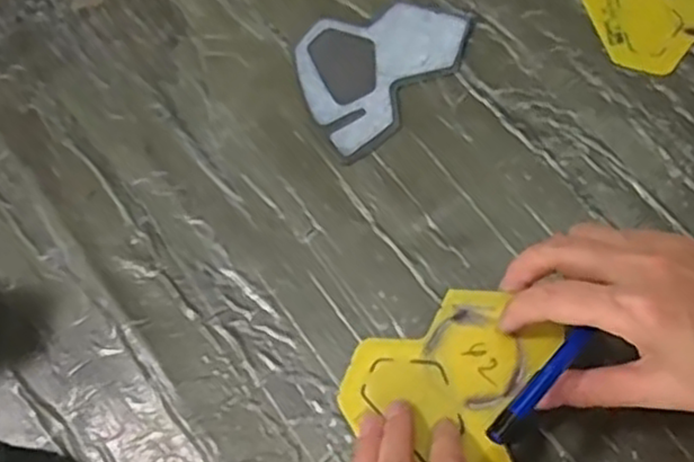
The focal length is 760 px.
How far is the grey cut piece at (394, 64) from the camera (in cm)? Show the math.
Edge pixels: (469, 17), (338, 153)
True size ~ 12.5 cm
Size in pixels = sqrt((469 - 338)**2 + (153 - 17)**2) = 189 px
Depth = focal length * true size / size in pixels = 760 * 12.5 / 189 = 50.3 cm
